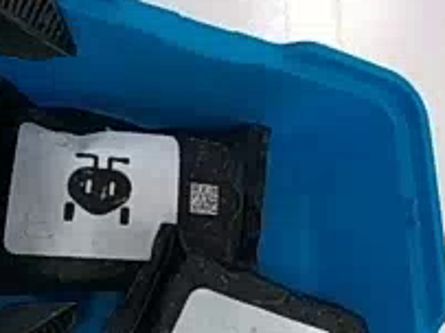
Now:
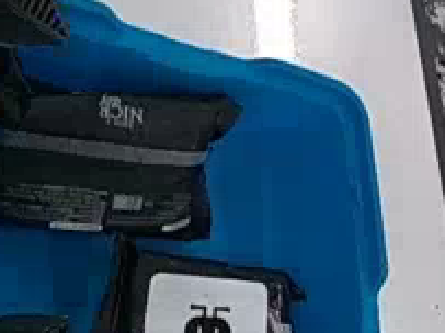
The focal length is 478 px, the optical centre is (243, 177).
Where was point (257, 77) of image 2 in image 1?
[292, 65]
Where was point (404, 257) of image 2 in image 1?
out of view
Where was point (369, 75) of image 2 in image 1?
[421, 67]
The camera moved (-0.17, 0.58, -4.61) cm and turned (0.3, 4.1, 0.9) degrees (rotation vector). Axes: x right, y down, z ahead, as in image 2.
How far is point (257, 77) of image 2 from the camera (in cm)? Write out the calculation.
Same point in image 1: (292, 65)
Lens distortion: small
With the camera's turn undone = (292, 65) rotated by (-0.3, -4.1, -0.9) degrees = (256, 68)
Disparity in y = 68 - 77 = -9 px, too small to triangulate
Depth by eye: about 26.2 cm
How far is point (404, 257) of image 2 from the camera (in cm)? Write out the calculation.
Same point in image 1: out of view, so can't triangulate
Depth by eye: about 38.8 cm
